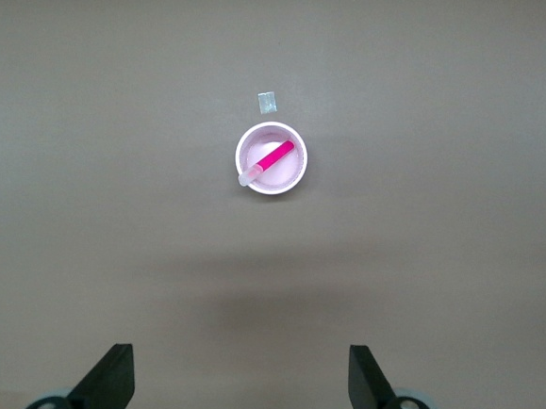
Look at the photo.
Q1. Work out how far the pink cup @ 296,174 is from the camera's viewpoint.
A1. 50.3 cm

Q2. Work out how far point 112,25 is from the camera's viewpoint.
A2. 52.8 cm

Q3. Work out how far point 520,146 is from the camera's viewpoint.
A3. 54.7 cm

